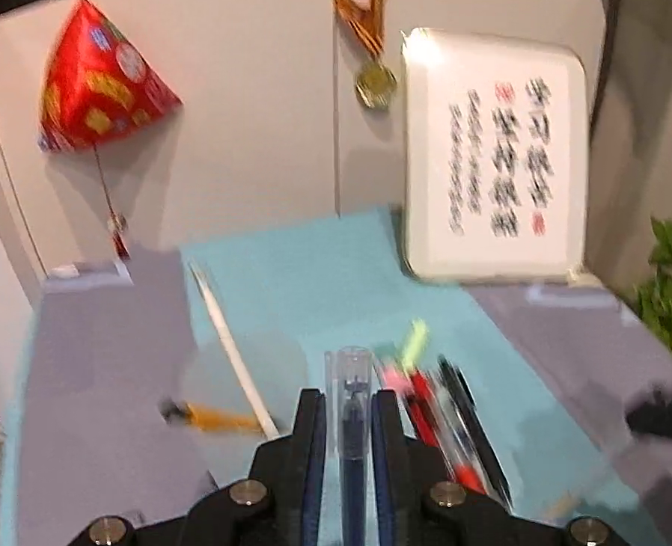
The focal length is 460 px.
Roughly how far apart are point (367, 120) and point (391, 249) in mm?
299

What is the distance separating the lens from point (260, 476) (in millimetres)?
85

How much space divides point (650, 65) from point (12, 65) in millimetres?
1087

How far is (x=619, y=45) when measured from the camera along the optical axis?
732 mm

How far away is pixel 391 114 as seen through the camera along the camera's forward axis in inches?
27.57

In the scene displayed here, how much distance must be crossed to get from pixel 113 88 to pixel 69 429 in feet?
1.199

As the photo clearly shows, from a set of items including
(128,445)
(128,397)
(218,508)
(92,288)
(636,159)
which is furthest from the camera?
(636,159)

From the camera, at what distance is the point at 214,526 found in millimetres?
67

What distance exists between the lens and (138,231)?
0.689 m

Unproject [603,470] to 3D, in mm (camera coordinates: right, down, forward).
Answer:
(190, 140, 265)

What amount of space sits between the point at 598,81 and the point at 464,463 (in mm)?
853

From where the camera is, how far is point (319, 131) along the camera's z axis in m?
0.685

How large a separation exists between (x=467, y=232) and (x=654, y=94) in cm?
64.4

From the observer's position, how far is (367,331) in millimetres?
389

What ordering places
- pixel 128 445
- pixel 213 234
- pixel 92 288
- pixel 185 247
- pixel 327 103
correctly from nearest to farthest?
pixel 128 445
pixel 92 288
pixel 185 247
pixel 327 103
pixel 213 234

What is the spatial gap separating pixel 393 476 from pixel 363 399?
0.038 m

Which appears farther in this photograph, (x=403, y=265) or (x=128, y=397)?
(x=403, y=265)

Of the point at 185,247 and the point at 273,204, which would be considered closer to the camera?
the point at 185,247

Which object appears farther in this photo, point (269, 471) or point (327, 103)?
point (327, 103)

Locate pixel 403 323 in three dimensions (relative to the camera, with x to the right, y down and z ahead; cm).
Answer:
(5.9, 4.4, 39.5)

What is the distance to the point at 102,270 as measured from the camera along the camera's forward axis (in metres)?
0.469

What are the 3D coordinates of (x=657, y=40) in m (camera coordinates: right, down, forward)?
(0.609, -0.455, 0.636)

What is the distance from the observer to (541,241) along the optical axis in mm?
429
